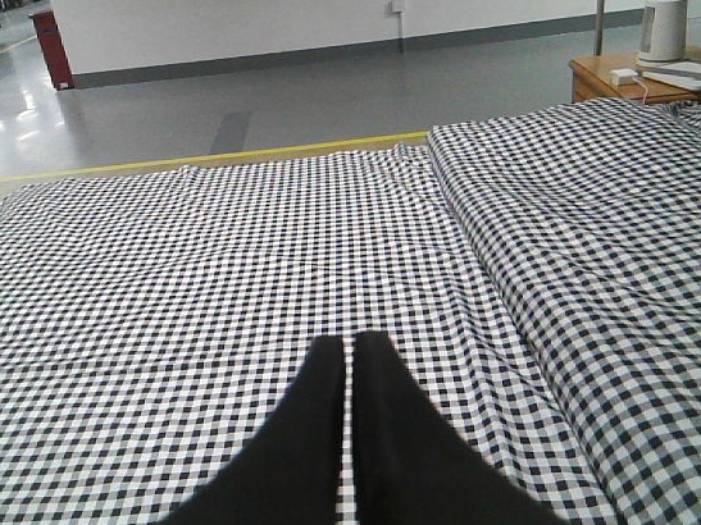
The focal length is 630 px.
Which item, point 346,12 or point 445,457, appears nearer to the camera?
point 445,457

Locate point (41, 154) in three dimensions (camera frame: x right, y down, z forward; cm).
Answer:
(-166.5, -58.6, 342.2)

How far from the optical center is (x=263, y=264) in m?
1.090

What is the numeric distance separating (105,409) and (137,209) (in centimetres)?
63.0

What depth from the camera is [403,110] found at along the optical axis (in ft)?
11.135

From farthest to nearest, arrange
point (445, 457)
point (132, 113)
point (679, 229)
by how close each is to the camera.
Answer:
point (132, 113) > point (679, 229) > point (445, 457)

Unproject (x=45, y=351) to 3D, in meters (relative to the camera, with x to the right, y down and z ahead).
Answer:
(-0.445, 0.129, 0.946)

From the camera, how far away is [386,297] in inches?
37.88

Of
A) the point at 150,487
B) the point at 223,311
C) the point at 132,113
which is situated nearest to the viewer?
the point at 150,487

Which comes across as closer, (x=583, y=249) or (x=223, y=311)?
(x=583, y=249)

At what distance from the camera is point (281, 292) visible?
1006mm

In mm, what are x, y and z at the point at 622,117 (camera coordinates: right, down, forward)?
(542, -291, 1261)

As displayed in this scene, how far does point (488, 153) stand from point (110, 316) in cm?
75.7

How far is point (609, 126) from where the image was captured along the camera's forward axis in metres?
1.228

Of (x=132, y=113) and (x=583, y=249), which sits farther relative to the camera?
(x=132, y=113)

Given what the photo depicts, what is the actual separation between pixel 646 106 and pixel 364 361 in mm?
1410

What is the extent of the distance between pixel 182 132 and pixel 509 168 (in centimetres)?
264.8

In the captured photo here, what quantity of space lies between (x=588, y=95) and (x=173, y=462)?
1647 millimetres

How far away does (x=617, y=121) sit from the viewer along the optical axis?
4.097 ft

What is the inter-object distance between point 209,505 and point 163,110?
4.111 m

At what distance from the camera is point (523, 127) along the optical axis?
1.319m

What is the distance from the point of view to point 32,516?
68.9cm

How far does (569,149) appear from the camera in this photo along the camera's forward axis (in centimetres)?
118.5
